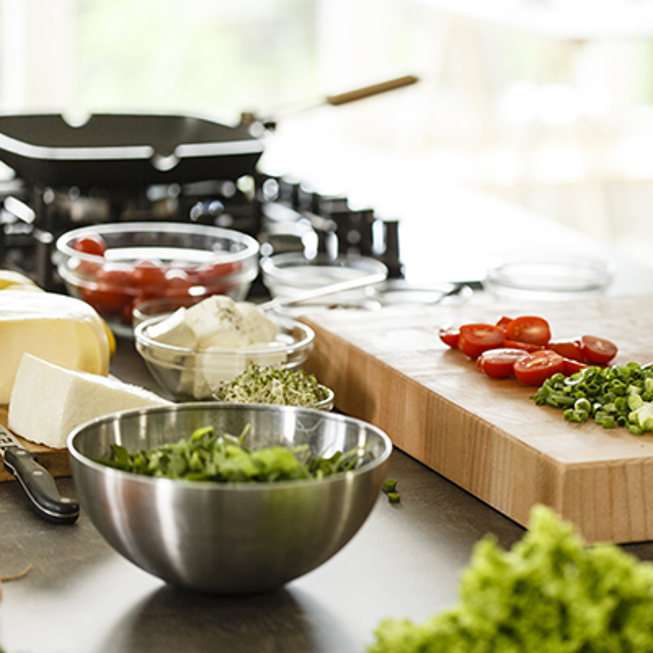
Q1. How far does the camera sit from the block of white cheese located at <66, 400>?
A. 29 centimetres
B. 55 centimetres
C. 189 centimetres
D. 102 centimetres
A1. D. 102 centimetres

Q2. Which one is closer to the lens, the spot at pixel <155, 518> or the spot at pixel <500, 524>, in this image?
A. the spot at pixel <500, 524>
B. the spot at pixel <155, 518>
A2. B. the spot at pixel <155, 518>

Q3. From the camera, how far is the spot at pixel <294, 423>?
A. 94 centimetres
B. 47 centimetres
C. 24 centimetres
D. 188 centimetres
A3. A. 94 centimetres

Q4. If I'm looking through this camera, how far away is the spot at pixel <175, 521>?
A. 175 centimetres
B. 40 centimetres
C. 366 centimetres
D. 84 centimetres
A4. D. 84 centimetres

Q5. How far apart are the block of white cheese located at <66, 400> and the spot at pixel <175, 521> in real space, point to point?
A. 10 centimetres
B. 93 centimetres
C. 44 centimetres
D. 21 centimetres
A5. D. 21 centimetres

